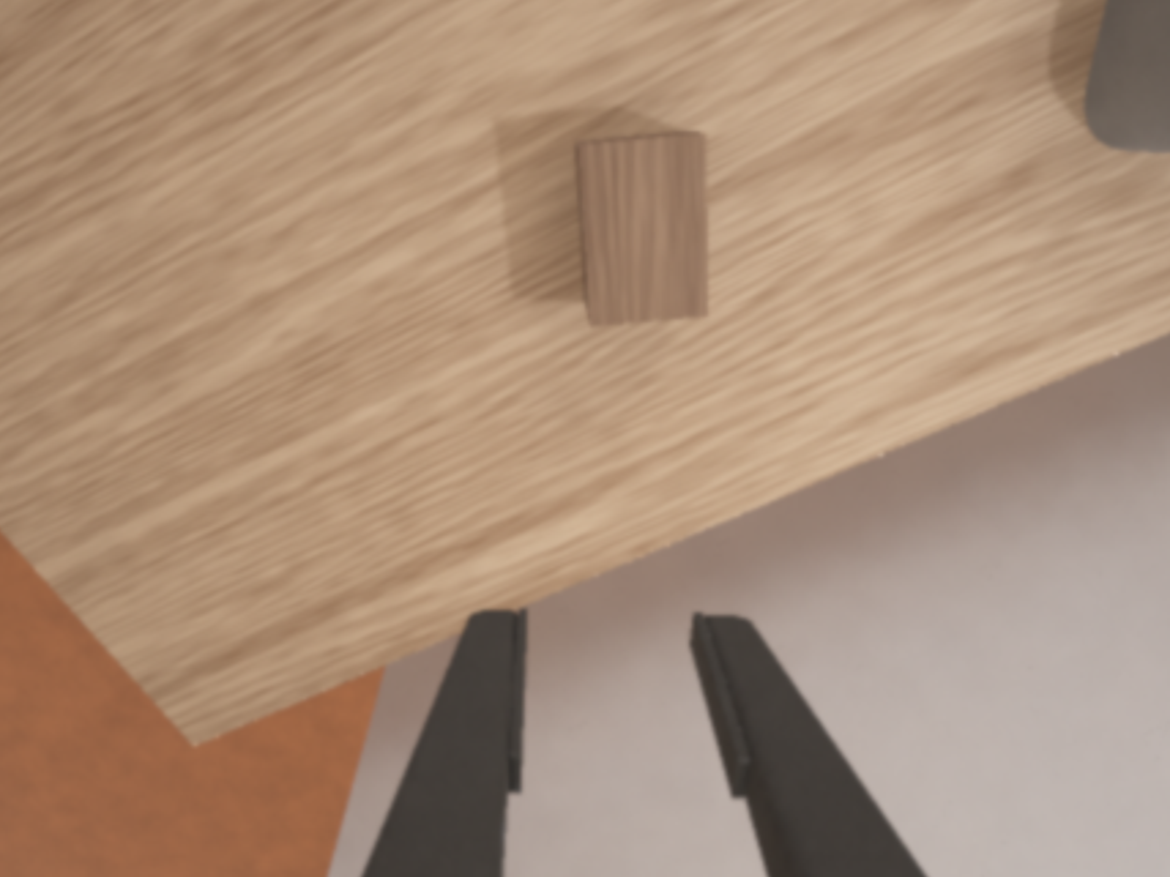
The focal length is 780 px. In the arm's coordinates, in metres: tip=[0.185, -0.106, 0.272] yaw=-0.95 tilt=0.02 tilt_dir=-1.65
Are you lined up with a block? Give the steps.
Block: pixel (643, 228)
Where the gripper would land: (555, 253)
Gap right in the image ≈ 0.036 m
Gap up in the image ≈ 0.019 m
Image right, in the arm's axes = (cos(yaw), sin(yaw)) = (cos(-0.95), sin(-0.95)) = (0.582, -0.813)
Image up, in the arm's axes = (-sin(yaw), cos(yaw)) = (0.813, 0.582)
Move = gap right × image right + gap up × image up = 0.036 × (0.582, -0.813) + 0.019 × (0.813, 0.582) = (0.036, -0.018) m
Target = tip + move = (0.185, -0.106) + (0.036, -0.018) = (0.221, -0.124) m
Distance to move = √(0.036² + (-0.018)²) = 0.040 m
Lined up (within 0.02 m)? 0.040 ≥ 0.02, so no
